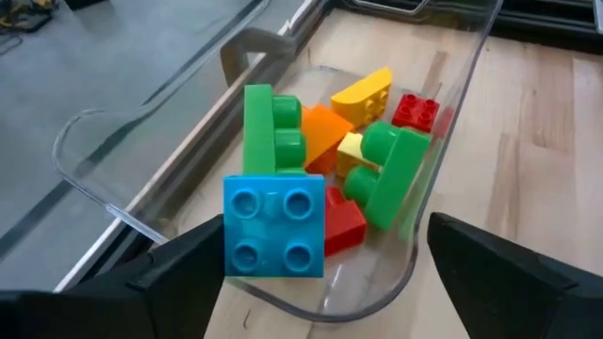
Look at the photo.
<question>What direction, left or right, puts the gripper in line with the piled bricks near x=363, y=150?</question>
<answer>right</answer>
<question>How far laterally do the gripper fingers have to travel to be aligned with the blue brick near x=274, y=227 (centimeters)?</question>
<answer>left 2.0</answer>
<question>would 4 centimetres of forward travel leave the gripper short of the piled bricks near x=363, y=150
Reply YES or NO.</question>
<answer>YES</answer>
